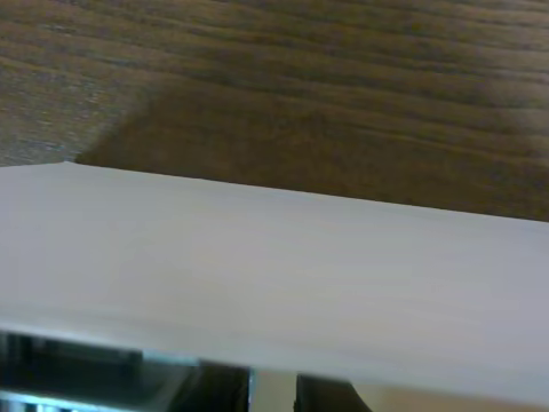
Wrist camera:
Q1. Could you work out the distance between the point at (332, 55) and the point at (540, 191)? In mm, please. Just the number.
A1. 83

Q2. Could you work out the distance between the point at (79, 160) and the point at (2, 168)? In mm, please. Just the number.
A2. 30

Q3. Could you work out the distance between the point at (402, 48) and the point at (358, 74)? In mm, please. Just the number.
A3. 16

